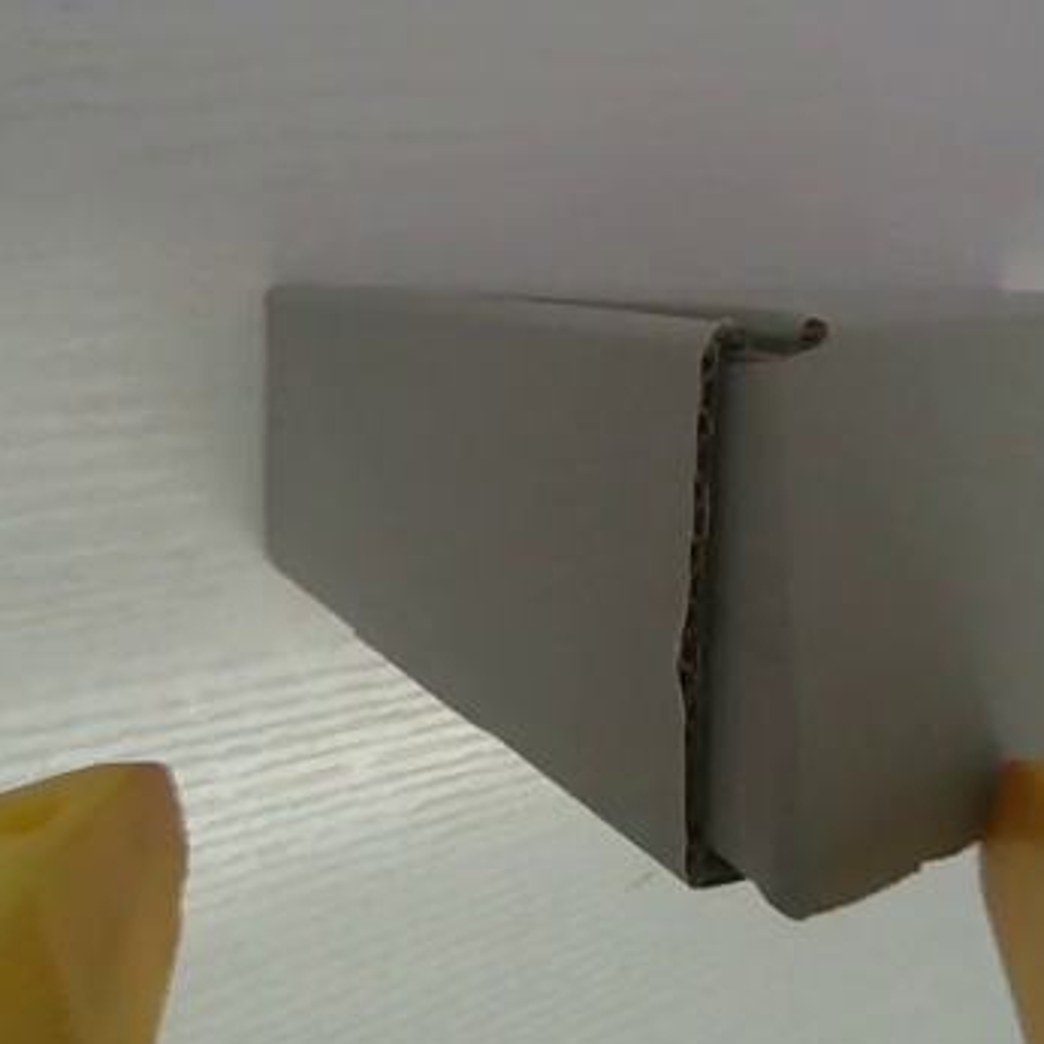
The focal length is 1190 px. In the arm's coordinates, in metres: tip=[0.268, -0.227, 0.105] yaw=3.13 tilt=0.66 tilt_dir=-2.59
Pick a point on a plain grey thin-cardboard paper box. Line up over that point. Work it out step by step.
Plain grey thin-cardboard paper box: pixel (764, 583)
Where the gripper would land: (566, 825)
Error right in the image ~ 0.006 m
Error up in the image ~ 0.023 m
Image right, in the arm's axes = (cos(yaw), sin(yaw)) = (cos(3.13), sin(3.13)) = (-1.000, 0.012)
Image up, in the arm's axes = (-sin(yaw), cos(yaw)) = (-0.012, -1.000)
Move = error right * image right + error up * image up = 0.006 * (-1.000, 0.012) + 0.023 * (-0.012, -1.000) = (-0.006, -0.023) m
Goal = tip + move = (0.268, -0.227) + (-0.006, -0.023) = (0.262, -0.250) m
Distance to move = sqrt((-0.006)**2 + (-0.023)**2) = 0.024 m
Lined up to begin with (within 0.02 m)? 0.024 >= 0.02, so no
